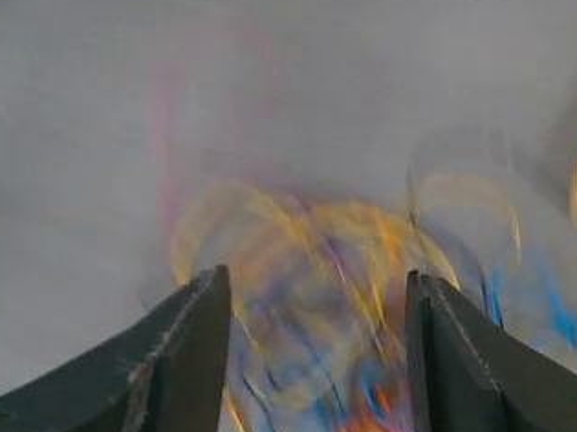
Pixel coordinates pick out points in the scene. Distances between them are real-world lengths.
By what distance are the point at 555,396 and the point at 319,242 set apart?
1.074 feet

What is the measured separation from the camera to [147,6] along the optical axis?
18.51 inches

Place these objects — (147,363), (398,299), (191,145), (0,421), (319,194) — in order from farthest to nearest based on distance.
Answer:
(191,145)
(319,194)
(398,299)
(147,363)
(0,421)

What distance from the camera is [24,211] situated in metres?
0.469

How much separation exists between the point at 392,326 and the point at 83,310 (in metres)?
0.190

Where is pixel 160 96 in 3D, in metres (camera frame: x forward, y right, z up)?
(0.455, -0.080, 0.075)

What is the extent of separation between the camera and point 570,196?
1.224 feet

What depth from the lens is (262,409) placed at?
401 millimetres

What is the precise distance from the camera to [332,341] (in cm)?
39.6

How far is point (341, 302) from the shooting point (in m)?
0.398

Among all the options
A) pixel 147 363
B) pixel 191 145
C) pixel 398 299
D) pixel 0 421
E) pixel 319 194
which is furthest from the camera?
pixel 191 145

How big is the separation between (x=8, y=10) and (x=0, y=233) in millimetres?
156

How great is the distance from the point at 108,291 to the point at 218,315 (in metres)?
0.329

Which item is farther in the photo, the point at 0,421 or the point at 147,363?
the point at 147,363

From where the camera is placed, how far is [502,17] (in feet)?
1.317

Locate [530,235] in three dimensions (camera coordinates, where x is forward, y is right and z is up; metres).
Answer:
(0.376, 0.129, -0.010)

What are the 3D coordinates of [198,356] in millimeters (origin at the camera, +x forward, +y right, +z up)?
(110, -13, -21)

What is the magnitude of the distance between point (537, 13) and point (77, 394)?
37.8cm

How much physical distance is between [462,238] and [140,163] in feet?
0.663

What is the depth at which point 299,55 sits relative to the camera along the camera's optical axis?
1.421ft

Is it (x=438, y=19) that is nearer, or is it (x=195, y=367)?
(x=195, y=367)

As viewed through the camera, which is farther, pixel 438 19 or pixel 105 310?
pixel 105 310

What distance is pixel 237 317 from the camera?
1.361 ft
